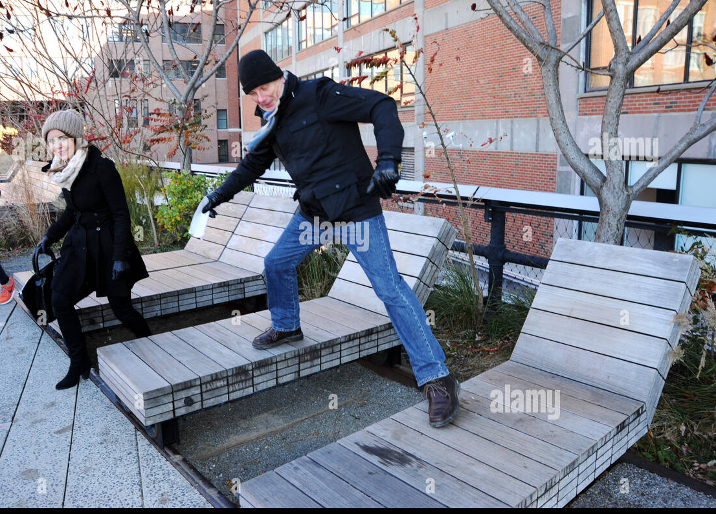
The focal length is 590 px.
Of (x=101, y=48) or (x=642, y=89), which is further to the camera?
(x=642, y=89)

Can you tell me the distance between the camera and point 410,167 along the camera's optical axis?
984 inches

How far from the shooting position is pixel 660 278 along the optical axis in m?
3.23

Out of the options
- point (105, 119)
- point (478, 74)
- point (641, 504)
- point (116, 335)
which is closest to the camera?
point (641, 504)

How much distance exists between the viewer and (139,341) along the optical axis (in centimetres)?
367

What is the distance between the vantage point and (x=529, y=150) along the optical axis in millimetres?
18672

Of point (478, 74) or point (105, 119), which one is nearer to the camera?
point (105, 119)

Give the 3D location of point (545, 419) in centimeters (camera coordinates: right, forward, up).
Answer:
(88, 280, -77)

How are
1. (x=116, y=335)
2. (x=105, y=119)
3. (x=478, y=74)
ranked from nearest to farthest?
1. (x=116, y=335)
2. (x=105, y=119)
3. (x=478, y=74)

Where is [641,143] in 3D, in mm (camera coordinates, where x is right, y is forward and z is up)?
(7571, 16100, 3029)

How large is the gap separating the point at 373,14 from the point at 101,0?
2105 cm

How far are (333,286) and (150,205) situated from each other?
15.1 ft

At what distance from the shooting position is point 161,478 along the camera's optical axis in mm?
2772

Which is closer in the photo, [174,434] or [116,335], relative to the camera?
[174,434]

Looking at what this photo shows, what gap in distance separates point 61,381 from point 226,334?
1.20 metres

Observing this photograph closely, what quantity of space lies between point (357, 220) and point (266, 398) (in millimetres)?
1641

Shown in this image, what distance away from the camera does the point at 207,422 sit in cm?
361

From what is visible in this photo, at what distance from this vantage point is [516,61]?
18897mm

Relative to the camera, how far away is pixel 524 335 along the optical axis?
141 inches

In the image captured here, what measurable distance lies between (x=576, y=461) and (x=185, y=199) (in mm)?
6465

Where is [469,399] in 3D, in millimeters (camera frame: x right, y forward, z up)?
(567, 3025, -733)

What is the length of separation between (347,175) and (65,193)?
2188 millimetres

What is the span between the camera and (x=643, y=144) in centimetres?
1621
